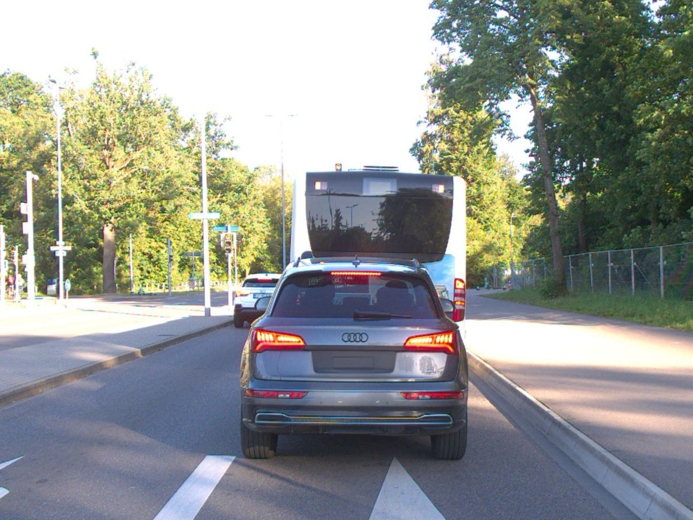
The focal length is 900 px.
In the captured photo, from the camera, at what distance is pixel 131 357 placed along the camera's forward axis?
1627cm

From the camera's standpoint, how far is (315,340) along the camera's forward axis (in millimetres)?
6807

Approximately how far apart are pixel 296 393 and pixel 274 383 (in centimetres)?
19

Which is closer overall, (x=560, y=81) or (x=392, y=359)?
(x=392, y=359)

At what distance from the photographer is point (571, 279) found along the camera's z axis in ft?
145

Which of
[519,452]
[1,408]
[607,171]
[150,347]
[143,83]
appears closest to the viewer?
[519,452]

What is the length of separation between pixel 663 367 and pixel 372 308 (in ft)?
22.0

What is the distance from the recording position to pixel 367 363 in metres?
6.79

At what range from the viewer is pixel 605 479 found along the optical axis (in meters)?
6.72

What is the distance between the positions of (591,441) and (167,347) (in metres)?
13.0

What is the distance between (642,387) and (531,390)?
129cm

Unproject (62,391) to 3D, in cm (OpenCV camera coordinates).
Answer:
(-371, 164, 1188)

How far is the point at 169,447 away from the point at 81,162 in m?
63.7

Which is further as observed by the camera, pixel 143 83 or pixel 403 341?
pixel 143 83

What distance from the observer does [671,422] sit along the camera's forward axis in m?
8.00

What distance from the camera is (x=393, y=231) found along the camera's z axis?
12551 millimetres

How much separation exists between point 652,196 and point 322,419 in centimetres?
3100

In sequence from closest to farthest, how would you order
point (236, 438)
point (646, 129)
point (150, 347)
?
point (236, 438) < point (150, 347) < point (646, 129)

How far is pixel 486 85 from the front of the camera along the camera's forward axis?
37.9 m

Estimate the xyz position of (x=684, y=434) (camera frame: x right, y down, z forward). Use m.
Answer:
(2.84, 1.40, 7.40)

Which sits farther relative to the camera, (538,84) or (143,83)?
(143,83)

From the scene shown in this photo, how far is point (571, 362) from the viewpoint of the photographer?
523 inches

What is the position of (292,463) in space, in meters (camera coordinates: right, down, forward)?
(-0.41, 1.46, 6.77)
